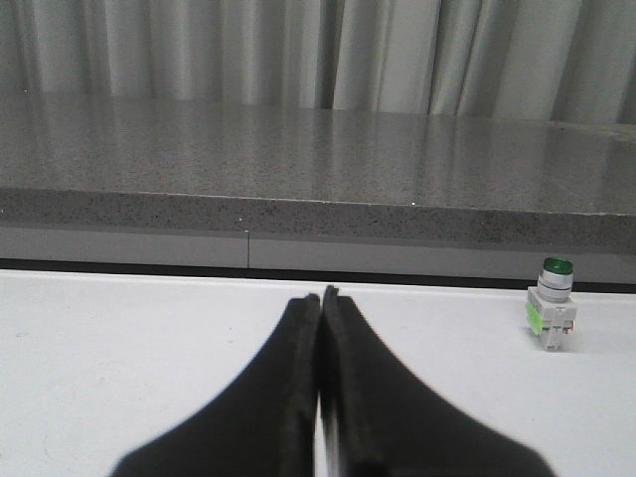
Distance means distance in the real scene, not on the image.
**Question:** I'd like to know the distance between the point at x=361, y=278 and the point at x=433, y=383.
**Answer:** 176 mm

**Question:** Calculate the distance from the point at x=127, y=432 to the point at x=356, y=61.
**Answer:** 894 mm

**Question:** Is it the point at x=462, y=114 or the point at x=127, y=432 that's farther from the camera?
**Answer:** the point at x=462, y=114

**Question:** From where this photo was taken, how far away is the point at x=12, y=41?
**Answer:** 1055 mm

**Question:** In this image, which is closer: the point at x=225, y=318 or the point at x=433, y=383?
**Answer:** the point at x=433, y=383

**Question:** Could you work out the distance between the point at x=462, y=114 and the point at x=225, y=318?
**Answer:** 820 mm

